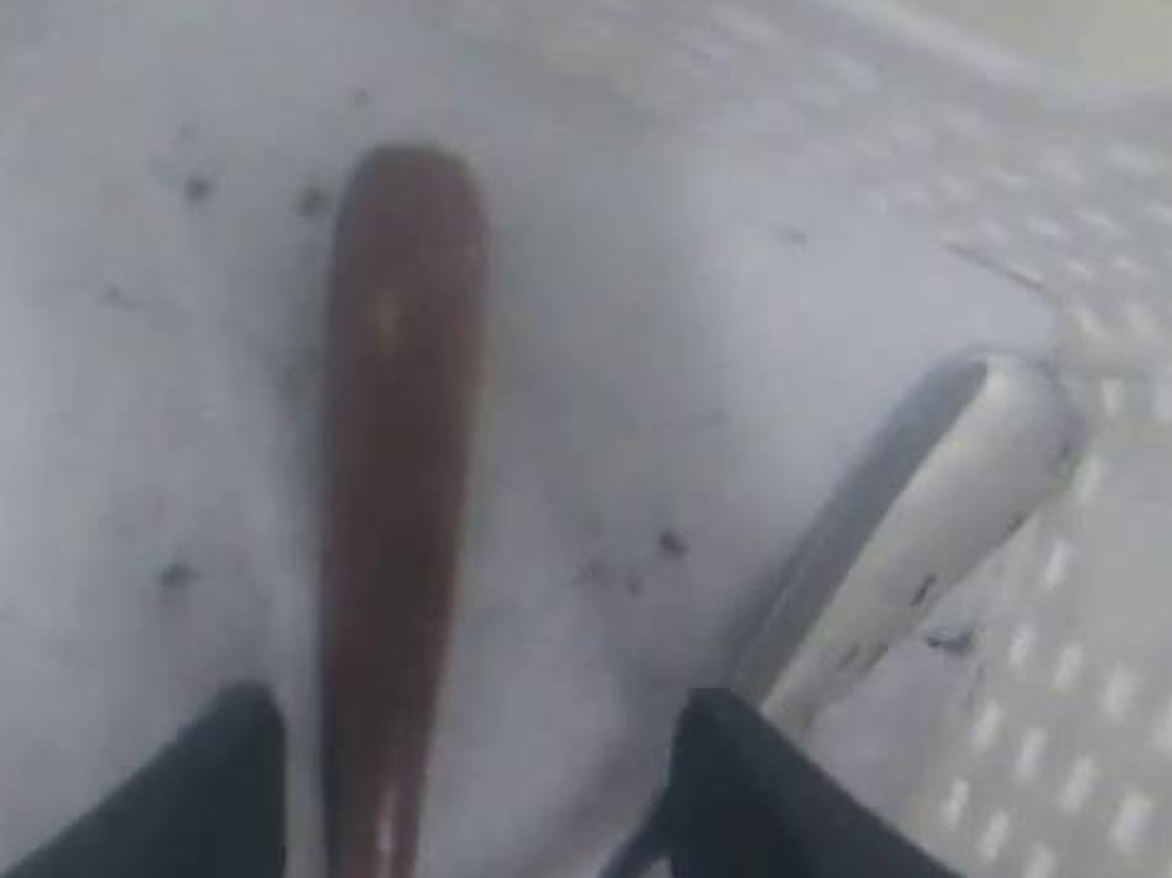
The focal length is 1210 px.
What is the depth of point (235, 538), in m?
0.126
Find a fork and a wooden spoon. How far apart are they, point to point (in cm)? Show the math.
Fork: at (889, 529), depth ≈ 13.2 cm
Wooden spoon: at (398, 430), depth ≈ 12.0 cm
Gap across the image ≈ 5.4 cm
Depth gap = 13.2 - 12.0 = 1.2 cm
Total distance = √(gap across the image² + depth gap²) = √(5.4² + 1.2²) = 5.5 cm
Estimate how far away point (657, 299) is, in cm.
12.6
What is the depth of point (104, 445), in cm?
12.3
